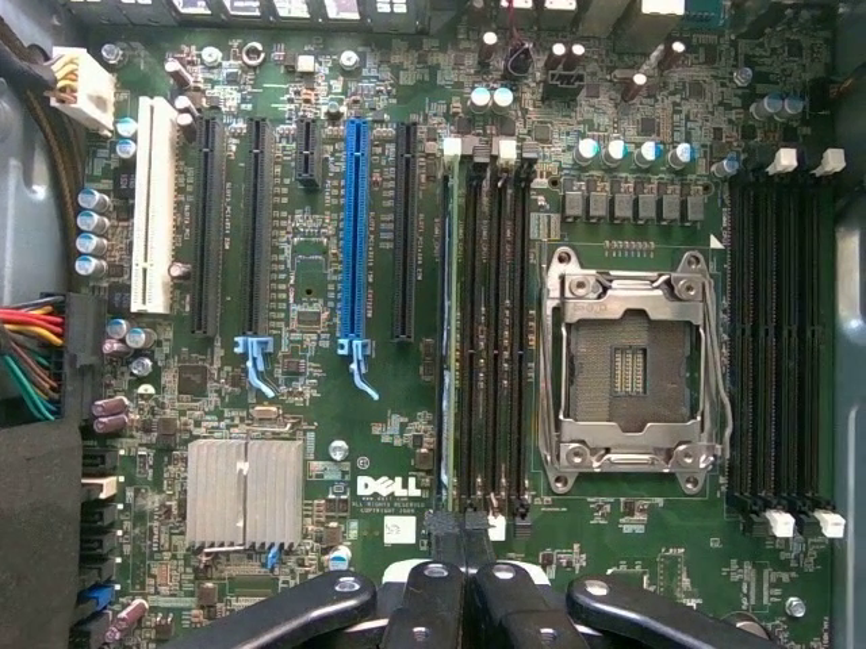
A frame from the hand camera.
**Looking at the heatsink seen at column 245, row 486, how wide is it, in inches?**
I'd put it at 1.7 inches.

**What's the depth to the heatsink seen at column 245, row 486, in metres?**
Approximately 0.214 metres.

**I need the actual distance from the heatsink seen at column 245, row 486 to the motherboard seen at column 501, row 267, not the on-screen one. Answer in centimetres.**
13.8 centimetres

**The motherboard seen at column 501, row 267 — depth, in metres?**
I'd say 0.225 metres.

